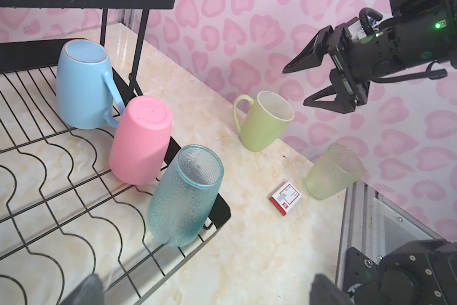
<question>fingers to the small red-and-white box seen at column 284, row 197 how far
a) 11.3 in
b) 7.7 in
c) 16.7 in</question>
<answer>c) 16.7 in</answer>
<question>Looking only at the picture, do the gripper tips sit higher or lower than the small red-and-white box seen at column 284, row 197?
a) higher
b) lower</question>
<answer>b) lower</answer>
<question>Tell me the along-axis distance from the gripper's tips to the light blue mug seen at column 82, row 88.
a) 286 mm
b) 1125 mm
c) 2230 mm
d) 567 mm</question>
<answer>a) 286 mm</answer>
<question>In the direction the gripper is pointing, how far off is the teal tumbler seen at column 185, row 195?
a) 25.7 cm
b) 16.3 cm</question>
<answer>b) 16.3 cm</answer>
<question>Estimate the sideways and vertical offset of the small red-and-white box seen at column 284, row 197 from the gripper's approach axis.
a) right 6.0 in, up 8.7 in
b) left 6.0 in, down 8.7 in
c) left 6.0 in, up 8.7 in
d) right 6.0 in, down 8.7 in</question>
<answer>d) right 6.0 in, down 8.7 in</answer>
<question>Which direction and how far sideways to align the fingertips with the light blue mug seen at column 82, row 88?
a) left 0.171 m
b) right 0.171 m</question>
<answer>a) left 0.171 m</answer>
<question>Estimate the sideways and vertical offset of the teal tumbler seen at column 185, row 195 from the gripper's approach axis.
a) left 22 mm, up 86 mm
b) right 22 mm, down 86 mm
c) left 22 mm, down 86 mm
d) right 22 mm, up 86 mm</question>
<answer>c) left 22 mm, down 86 mm</answer>
